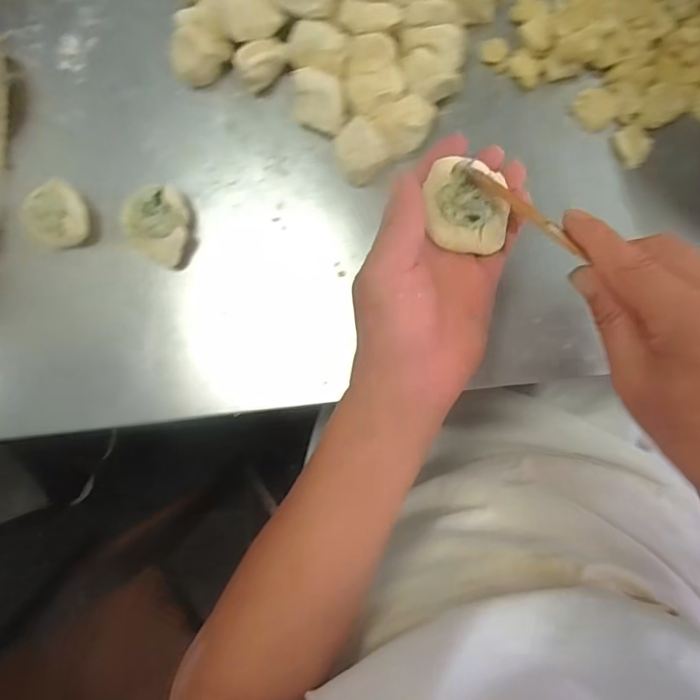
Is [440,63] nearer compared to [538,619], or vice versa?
[538,619]

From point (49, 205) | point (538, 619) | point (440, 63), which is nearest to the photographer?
point (538, 619)

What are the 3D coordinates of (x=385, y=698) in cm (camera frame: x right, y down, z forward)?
(1.8, 17.4, 25.9)

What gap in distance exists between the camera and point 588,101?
385 mm

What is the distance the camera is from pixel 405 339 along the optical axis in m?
0.27

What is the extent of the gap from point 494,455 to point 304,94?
335 mm

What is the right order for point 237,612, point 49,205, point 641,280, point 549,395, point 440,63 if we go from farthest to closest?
point 549,395, point 49,205, point 440,63, point 237,612, point 641,280

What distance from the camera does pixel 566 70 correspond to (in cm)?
39.3

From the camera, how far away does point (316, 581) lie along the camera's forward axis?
0.999 ft

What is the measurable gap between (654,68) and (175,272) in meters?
0.39

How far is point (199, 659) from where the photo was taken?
0.32 m

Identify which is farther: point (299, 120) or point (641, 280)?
point (299, 120)

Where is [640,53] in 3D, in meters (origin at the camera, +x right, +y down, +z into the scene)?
(0.211, -0.215, 0.377)

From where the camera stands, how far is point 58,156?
0.43 metres

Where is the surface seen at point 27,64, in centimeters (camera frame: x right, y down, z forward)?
(-27.0, -23.8, 43.3)

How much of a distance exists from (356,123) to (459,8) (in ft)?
0.36

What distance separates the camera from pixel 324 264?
1.408ft

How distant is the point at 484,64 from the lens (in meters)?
0.41

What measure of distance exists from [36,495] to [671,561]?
1151 mm

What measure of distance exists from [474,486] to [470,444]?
1.49 inches

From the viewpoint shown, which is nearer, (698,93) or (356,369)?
(356,369)

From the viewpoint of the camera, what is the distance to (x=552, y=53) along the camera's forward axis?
0.38 meters

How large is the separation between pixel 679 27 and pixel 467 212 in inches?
8.77
